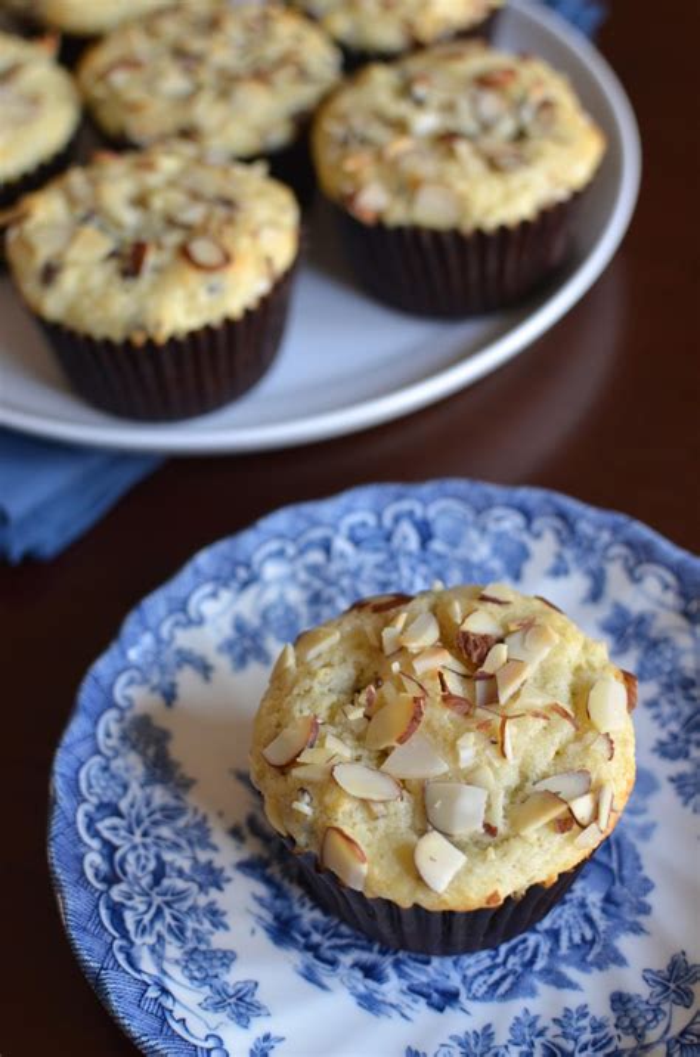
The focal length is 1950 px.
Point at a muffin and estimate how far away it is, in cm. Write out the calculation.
Position in the image: (443, 762)
Edge pixels: (275, 827), (635, 691)
Size in the image = √((635 − 275)² + (827 − 691)²) = 385 px
Real size ≈ 7.3 cm
Distance = focal length × real size / size in the image = 1950 × 7.3 / 385 = 37.0 cm
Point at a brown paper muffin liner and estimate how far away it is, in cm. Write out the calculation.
Position in the image: (431, 923)
Edge pixels: (304, 887), (541, 920)
Size in the image = √((541 − 304)² + (920 − 887)²) = 239 px
Real size ≈ 4.6 cm
Distance = focal length × real size / size in the image = 1950 × 4.6 / 239 = 37.5 cm
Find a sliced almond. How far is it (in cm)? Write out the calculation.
Position in the image: (455, 806)
Edge pixels: (424, 796), (483, 815)
Size in the image = √((483 − 424)² + (815 − 796)²) = 62 px
Real size ≈ 1.2 cm
Distance = focal length × real size / size in the image = 1950 × 1.2 / 62 = 37.7 cm
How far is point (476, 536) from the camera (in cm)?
44.4
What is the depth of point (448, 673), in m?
0.381
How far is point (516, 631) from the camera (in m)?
0.388
